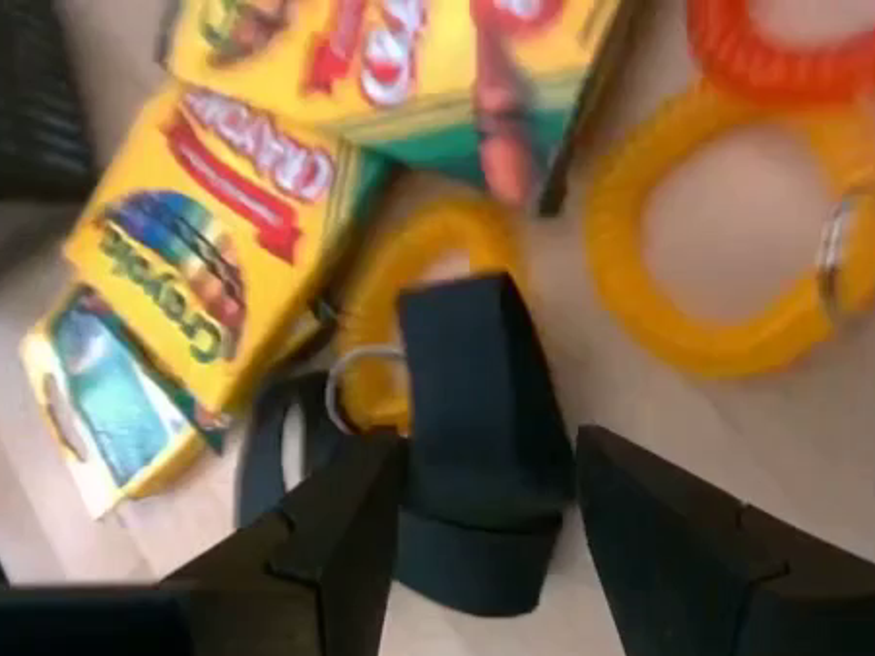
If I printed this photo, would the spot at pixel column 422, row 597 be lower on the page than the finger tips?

Yes.

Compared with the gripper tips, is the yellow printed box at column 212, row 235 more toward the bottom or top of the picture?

The yellow printed box at column 212, row 235 is nearer the top of the picture than the gripper tips.

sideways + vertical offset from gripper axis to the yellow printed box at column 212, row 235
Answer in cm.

You'd move 6.5 centimetres left and 2.7 centimetres up.

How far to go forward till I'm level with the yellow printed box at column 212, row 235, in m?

The yellow printed box at column 212, row 235 is 0.057 metres ahead.

